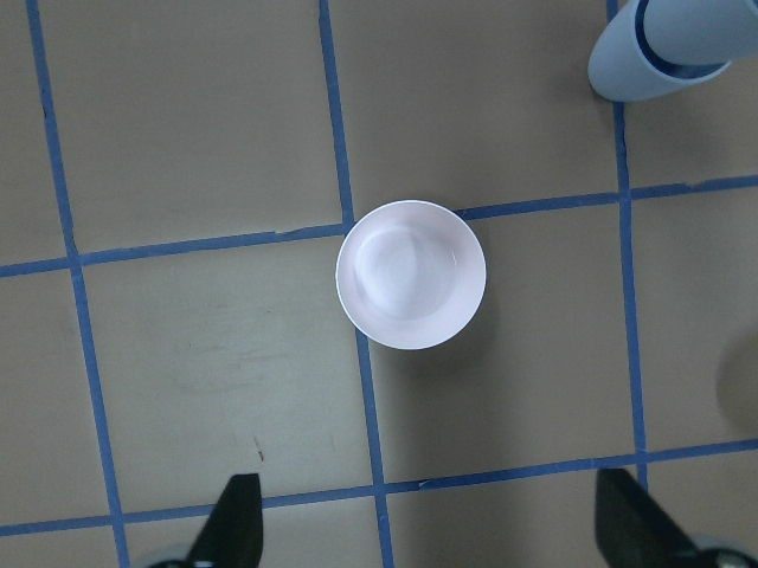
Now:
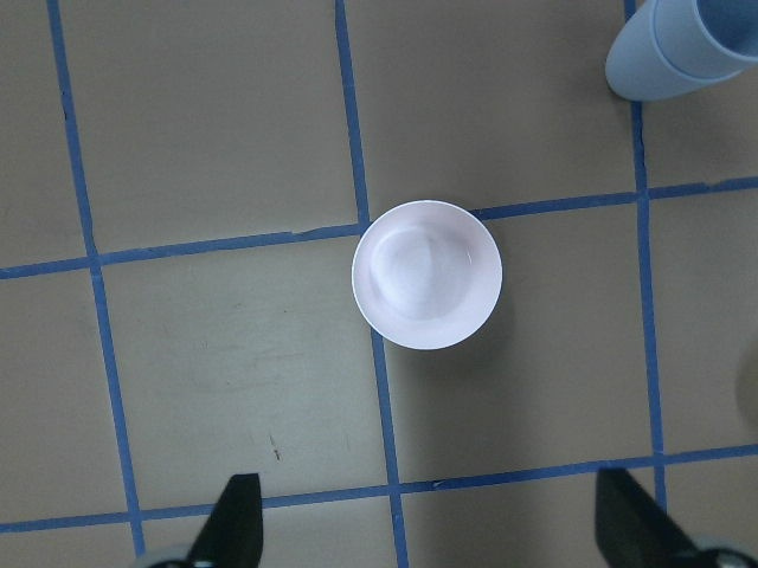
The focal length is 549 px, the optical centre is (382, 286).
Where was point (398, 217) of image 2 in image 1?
[382, 217]
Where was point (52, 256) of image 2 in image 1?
[32, 256]
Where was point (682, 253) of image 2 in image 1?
[664, 253]
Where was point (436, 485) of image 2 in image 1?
[421, 485]
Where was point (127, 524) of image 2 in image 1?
[109, 528]
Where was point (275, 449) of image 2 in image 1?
[259, 450]
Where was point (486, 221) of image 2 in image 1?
[470, 221]
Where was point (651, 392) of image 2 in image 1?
[634, 390]
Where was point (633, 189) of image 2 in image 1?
[615, 190]
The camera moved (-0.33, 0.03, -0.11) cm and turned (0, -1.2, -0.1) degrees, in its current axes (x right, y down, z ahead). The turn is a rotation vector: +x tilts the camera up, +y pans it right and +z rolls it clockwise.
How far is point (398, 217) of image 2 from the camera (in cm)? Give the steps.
In image 1: (382, 217)
Lens distortion: small
Without the rotation = (382, 217) rotated by (0, 1.2, 0.1) degrees = (394, 217)
Shift in x = 394 - 398 = -4 px, too small to triangulate
Depth ≈ 44.8 cm
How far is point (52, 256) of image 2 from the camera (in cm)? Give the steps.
In image 1: (32, 256)
Lens distortion: small
Without the rotation = (32, 256) rotated by (0, 1.2, 0.1) degrees = (48, 256)
Shift in x = 48 - 52 = -4 px, too small to triangulate
Depth ≈ 48.3 cm
